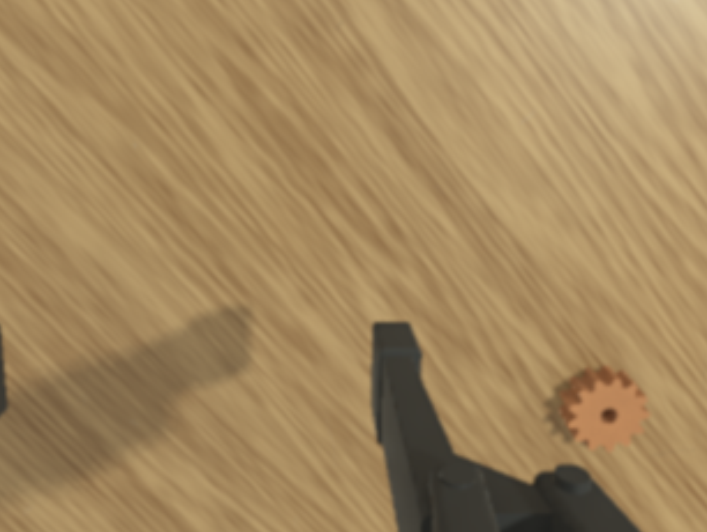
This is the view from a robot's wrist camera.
* **lens-to-surface at (116, 204) distance:** 0.199 meters
* **the gear seen at (604, 408) observed depth:** 0.218 meters
* **distance the surface at (472, 438) to the gear seen at (604, 408):** 0.046 meters
* **more distant: the surface at (703, 160) or the surface at (472, 438):** the surface at (472, 438)
